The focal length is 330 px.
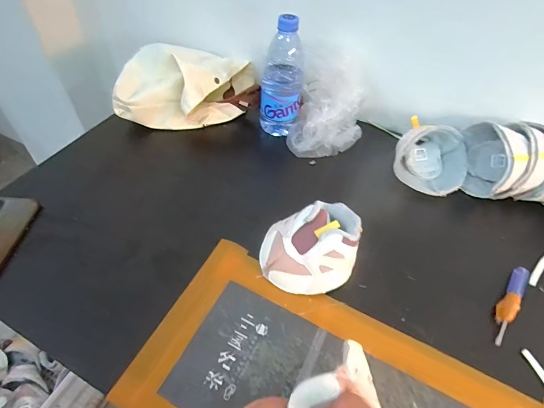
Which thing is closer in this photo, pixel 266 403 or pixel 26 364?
pixel 266 403

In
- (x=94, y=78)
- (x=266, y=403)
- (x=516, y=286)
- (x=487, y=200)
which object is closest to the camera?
(x=266, y=403)

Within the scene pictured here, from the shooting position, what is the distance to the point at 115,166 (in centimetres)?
58.1

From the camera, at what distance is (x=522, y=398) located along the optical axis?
0.350m

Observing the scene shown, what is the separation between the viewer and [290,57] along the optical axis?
1.732ft

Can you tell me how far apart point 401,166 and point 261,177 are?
292mm

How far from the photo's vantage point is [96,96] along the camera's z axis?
0.946 metres

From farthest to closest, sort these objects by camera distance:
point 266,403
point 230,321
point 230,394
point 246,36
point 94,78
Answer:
point 246,36
point 94,78
point 230,321
point 230,394
point 266,403

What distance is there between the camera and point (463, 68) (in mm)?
995

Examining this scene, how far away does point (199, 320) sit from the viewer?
380 millimetres

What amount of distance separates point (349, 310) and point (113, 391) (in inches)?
10.51

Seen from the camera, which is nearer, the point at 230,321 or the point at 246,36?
the point at 230,321

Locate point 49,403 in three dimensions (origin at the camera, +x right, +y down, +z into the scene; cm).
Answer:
(-48.0, 43.0, 68.6)

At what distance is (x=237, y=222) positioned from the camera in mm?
715

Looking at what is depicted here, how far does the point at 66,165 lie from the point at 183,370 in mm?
402

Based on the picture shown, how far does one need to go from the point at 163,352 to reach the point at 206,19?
3.320 feet

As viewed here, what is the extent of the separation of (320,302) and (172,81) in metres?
0.457

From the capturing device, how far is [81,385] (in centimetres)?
78.2

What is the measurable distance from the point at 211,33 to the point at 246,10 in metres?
0.147

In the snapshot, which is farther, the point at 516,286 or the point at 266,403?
the point at 516,286

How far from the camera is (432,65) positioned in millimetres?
1077

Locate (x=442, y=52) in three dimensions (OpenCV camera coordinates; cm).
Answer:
(54.7, -48.5, 107.4)

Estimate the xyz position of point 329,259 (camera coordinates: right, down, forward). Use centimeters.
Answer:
(6.9, 6.7, 40.0)
